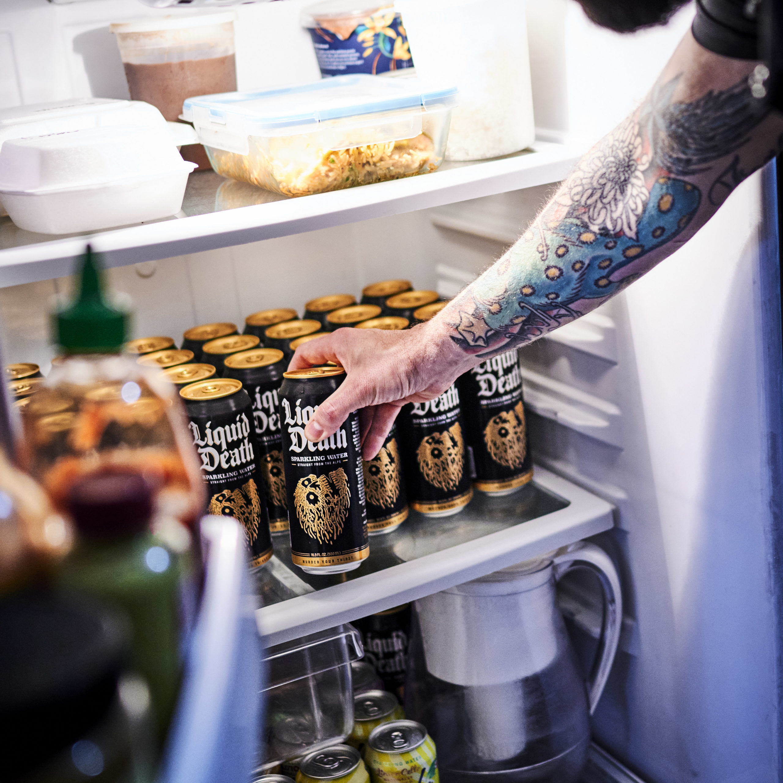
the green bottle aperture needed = 52mm
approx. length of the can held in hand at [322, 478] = 160mm
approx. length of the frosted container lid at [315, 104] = 211mm
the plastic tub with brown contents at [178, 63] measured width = 131mm
